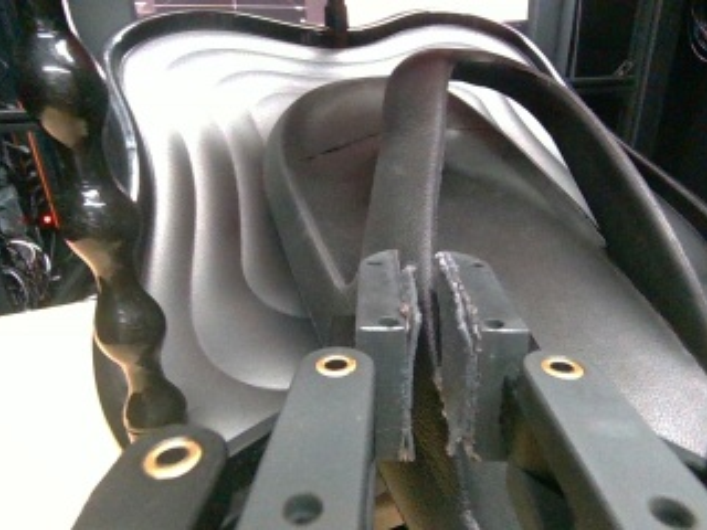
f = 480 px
**Question:** What's the spatial distance between the spot at (405, 80) and the spot at (635, 104)? (in metres)
**Answer:** Estimated: 1.327 metres.

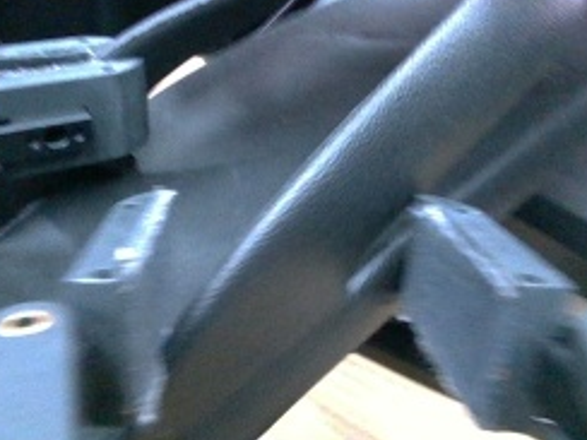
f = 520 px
**Question:** What's the spatial distance between the spot at (126, 18) and the spot at (350, 171)? (in metres)
**Answer:** Estimated: 1.532 metres.

